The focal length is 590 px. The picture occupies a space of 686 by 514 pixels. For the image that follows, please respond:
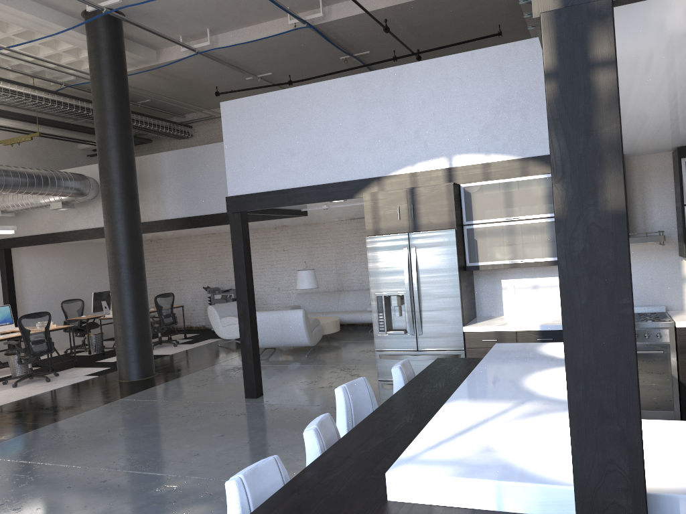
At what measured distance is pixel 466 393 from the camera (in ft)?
8.99

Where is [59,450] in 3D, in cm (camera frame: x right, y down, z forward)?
(-267, 174, 560)

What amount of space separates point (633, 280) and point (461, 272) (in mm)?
1552

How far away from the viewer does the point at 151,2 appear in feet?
27.9

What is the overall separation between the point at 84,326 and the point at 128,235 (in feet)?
15.7

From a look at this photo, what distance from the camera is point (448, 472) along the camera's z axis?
183cm

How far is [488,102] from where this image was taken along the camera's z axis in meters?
5.76

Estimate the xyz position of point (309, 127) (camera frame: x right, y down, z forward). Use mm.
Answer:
(-371, -1522, 6513)

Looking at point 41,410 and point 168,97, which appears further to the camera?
point 168,97

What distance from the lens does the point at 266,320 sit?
9413 millimetres

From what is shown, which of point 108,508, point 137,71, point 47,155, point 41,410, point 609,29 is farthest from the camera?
point 47,155

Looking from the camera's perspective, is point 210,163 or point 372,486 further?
point 210,163

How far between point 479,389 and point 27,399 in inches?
286

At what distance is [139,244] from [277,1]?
4011 millimetres

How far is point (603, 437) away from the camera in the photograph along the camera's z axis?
1.41 metres

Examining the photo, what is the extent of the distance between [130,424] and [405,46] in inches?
279

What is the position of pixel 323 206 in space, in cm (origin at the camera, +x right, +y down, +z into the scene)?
(-27, -83, 829)

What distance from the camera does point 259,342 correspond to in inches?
379

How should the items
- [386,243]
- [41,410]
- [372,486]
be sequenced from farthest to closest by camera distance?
[41,410]
[386,243]
[372,486]

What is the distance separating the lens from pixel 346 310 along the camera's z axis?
1242 cm

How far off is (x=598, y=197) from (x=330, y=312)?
1077cm

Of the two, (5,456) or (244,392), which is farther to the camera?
(244,392)

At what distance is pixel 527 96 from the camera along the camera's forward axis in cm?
561
